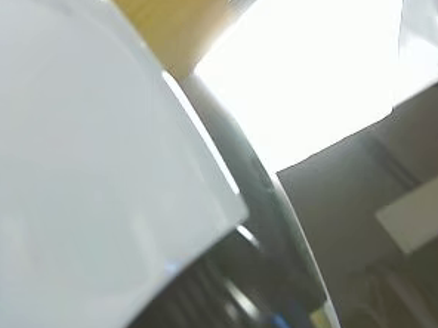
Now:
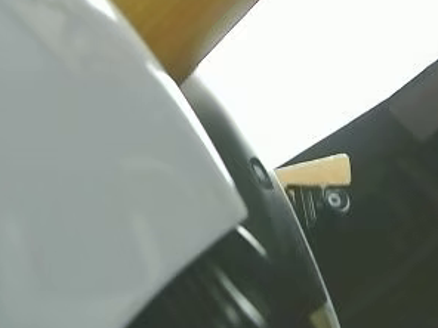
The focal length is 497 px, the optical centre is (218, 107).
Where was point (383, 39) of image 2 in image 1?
[285, 96]
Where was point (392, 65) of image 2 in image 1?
[303, 127]
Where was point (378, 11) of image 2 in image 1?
[270, 66]
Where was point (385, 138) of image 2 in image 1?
[371, 245]
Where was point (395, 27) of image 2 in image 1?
[295, 87]
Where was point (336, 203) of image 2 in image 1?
hidden
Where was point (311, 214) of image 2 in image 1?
hidden
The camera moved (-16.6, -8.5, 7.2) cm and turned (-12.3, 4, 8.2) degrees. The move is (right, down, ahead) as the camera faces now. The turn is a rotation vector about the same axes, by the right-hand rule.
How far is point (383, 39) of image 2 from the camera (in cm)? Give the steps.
Same point in image 1: (285, 96)
Lens distortion: small
Without the rotation = (285, 96) rotated by (12.3, -4, -8.2) degrees = (241, -19)
Parallax in x = 241 − 383 = -142 px
Pixels from centre = 241 − 218 = 23 px
Depth = (focal length × move right − pixels from centre × move ahead) / parallax = (497 × (-16.6) − 23 × 7.2) / (-142) = (-8250.2 − 165.6) / (-142) = -8415.8 / (-142) = 59.3 cm
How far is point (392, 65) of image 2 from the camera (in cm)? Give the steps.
Same point in image 1: (303, 127)
Lens distortion: small
Without the rotation = (303, 127) rotated by (12.3, -4, -8.2) degrees = (263, 10)
Parallax in x = 263 − 392 = -129 px
Pixels from centre = 263 − 218 = 45 px
Depth = (focal length × move right − pixels from centre × move ahead) / parallax = (497 × (-16.6) − 45 × 7.2) / (-129) = (-8250.2 − 324) / (-129) = -8574.2 / (-129) = 66.5 cm
